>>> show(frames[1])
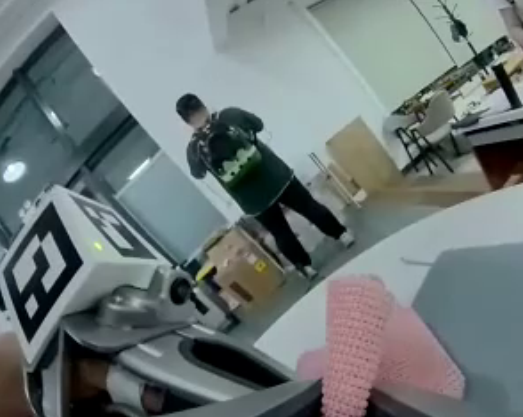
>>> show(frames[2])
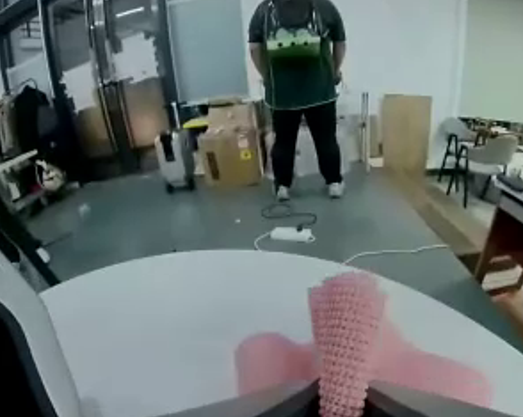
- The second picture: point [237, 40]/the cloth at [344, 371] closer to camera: The cloth at [344, 371].
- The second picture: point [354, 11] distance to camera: 2.41 m.
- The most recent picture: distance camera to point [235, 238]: 1.74 m.
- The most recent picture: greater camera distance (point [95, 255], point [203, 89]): Point [203, 89].
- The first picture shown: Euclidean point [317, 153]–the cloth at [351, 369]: 3.28 m.
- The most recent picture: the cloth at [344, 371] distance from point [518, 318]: 1.46 m.
